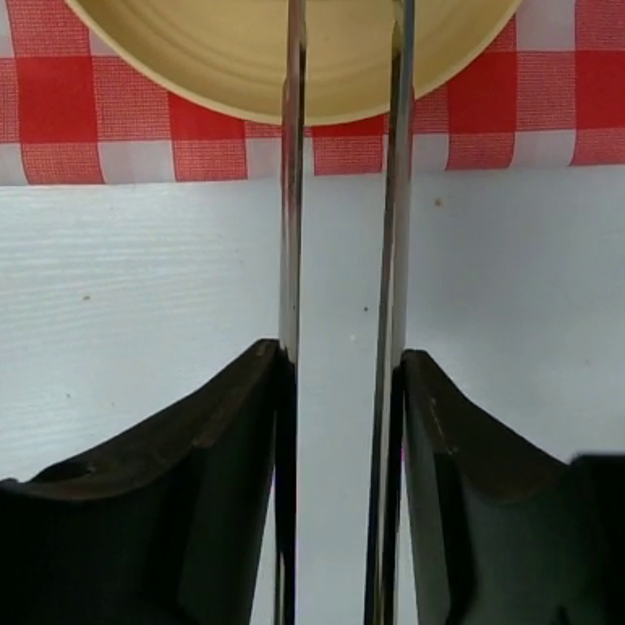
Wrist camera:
Operator: Q: lateral offset of the yellow plate at (x=211, y=49) from the end effector's fingertips. Report lengths in cm. Number only. Positive means right.
Robot: -5.3
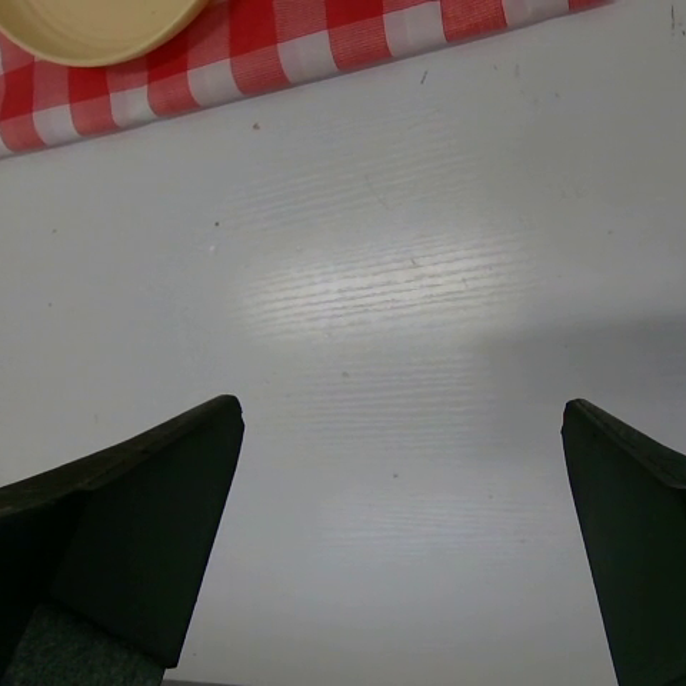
Operator: Q: lateral offset of the tan plate at (x=67, y=32) from the end effector's fingertips. Report lengths in cm. Number only. Use signs: + is right.
Robot: -19.7
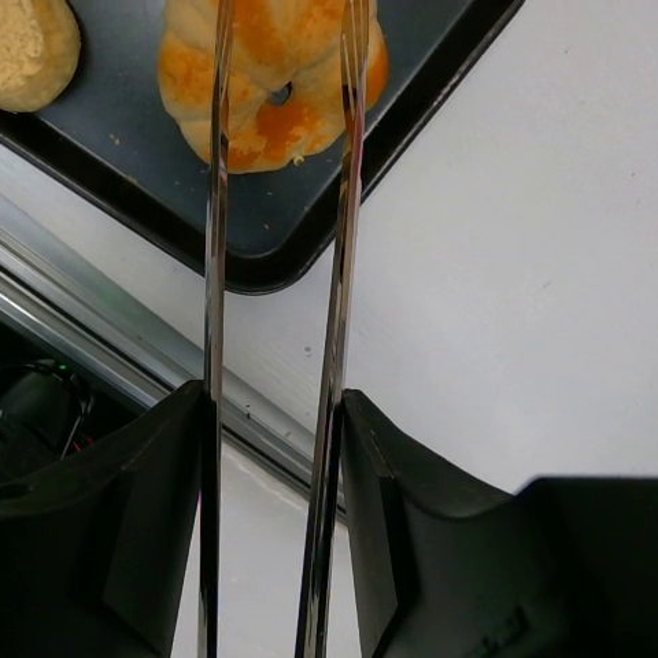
Operator: Q: lateral offset of the bread at (x=11, y=51) from the end effector's fingertips. Report lengths in cm. Number only. Positive means right.
Robot: -11.6
